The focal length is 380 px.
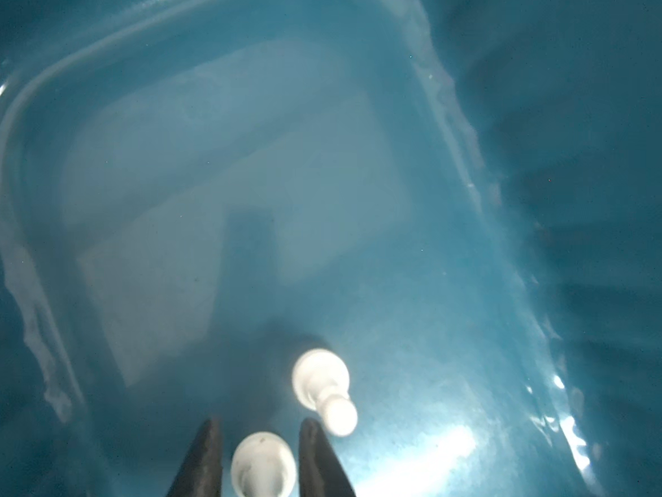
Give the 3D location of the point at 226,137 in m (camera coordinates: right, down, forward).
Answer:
(-0.031, -0.030, 0.104)

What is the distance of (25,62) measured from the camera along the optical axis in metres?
0.088

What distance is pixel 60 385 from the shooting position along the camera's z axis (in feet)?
0.302

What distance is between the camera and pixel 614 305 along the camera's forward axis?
0.121 meters

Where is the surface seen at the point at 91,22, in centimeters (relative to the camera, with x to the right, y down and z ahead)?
(-6.6, -5.9, 9.2)

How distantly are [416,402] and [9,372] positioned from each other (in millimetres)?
108

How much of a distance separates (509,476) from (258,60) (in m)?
0.135

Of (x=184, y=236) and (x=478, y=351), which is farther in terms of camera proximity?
(x=478, y=351)

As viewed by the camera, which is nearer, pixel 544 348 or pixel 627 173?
pixel 627 173

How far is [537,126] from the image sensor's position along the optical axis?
11.0 centimetres

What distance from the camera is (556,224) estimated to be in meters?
0.121

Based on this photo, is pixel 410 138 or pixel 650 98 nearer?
pixel 650 98

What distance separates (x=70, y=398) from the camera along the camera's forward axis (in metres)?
0.094

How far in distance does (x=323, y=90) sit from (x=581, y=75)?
0.060m

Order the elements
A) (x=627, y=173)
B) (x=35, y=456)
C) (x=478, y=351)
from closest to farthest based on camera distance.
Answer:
1. (x=35, y=456)
2. (x=627, y=173)
3. (x=478, y=351)

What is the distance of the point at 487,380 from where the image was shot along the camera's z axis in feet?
0.407

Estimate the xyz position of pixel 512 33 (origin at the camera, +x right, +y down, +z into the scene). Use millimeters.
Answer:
(43, -50, 101)

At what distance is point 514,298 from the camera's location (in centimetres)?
12.5

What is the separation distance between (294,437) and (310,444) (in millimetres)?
29

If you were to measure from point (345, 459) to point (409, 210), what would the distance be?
7.0 centimetres

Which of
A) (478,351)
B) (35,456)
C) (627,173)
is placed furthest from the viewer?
(478,351)

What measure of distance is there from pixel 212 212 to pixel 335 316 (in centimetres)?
4.5

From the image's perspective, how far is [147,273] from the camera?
3.95 inches
